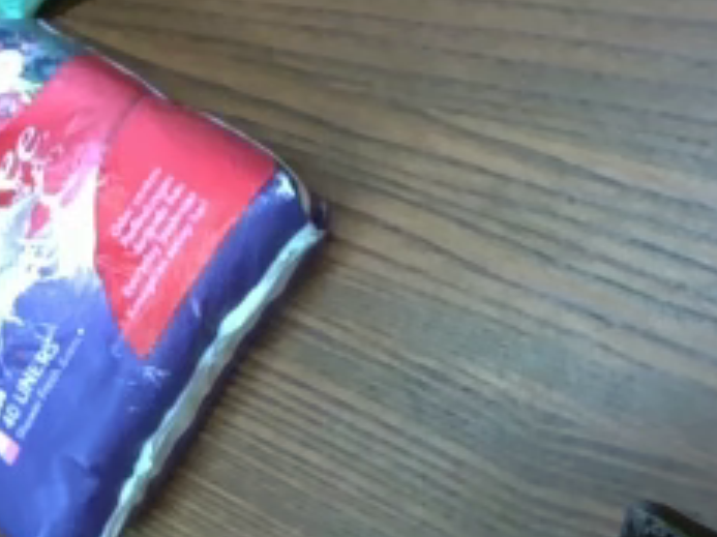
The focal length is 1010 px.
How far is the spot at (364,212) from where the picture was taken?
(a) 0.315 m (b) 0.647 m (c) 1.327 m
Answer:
(a) 0.315 m
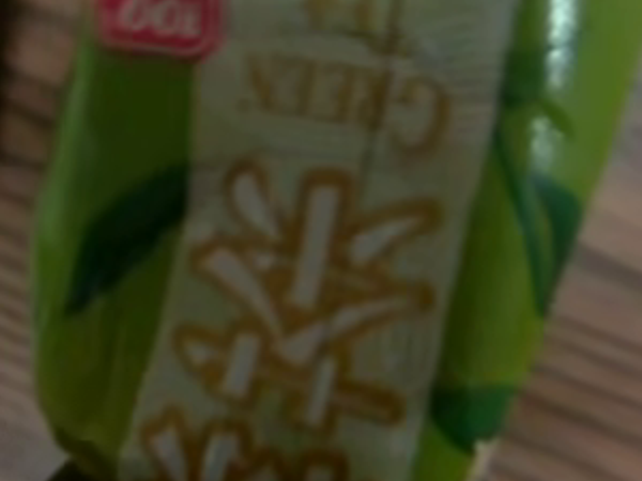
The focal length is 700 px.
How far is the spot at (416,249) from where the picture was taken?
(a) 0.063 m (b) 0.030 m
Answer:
(a) 0.063 m
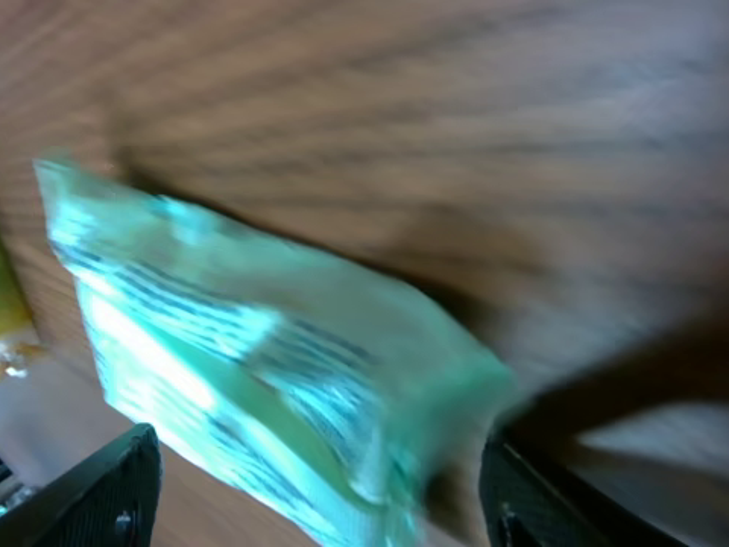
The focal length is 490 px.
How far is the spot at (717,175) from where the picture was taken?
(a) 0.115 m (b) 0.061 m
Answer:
(b) 0.061 m
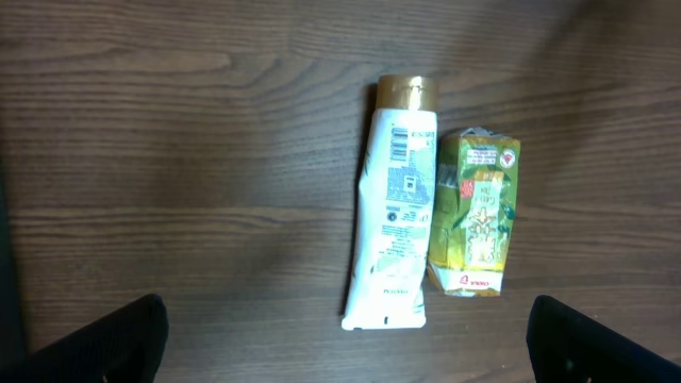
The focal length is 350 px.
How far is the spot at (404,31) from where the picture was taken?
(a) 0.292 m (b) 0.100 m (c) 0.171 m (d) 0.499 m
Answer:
(a) 0.292 m
